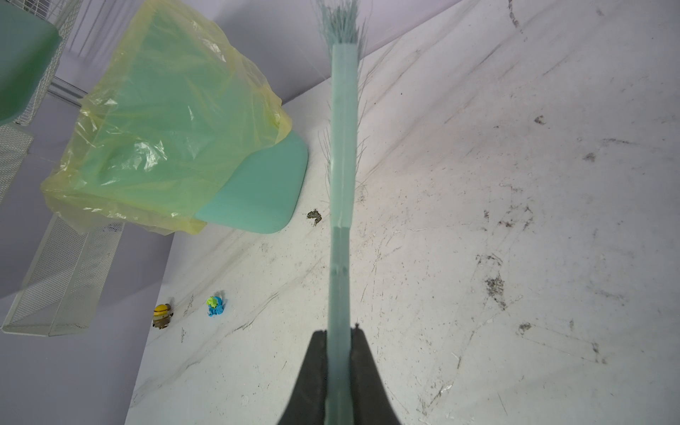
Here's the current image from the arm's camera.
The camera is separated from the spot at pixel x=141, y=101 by 22 cm.
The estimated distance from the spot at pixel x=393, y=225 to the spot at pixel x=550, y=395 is 19 cm.
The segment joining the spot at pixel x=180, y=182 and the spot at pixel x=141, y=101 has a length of 8 cm.
